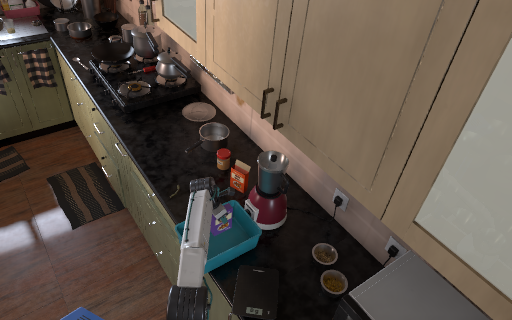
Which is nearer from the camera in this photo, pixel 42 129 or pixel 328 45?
pixel 328 45

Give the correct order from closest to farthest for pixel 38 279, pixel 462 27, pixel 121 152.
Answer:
pixel 462 27 < pixel 121 152 < pixel 38 279

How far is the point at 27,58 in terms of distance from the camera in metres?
3.023

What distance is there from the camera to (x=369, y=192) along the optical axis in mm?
1137

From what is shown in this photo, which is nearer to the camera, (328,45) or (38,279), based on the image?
(328,45)

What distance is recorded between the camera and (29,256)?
261.3 centimetres

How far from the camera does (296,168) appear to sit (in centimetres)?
200.9

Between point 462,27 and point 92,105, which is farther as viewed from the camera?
point 92,105

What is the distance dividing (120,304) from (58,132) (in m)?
1.911

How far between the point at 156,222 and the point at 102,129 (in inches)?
34.90

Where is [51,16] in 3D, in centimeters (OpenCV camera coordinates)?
(-173.9, -122.1, 334.2)

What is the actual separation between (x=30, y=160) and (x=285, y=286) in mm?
2684

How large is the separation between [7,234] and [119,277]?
89.2 cm

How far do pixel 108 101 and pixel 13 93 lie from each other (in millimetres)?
1247

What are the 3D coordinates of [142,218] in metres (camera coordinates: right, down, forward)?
(-0.729, 0.376, 2.523)

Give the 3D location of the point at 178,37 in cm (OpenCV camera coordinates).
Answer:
(-36.7, -58.1, 186.3)

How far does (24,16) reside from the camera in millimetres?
3285

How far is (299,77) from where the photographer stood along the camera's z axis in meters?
1.225

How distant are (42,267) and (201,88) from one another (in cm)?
156.5

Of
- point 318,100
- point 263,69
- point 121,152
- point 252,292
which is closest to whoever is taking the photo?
point 318,100

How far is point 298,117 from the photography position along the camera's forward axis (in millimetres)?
1297

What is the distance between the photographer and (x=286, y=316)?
4.903 feet

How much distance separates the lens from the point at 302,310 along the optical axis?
1518mm
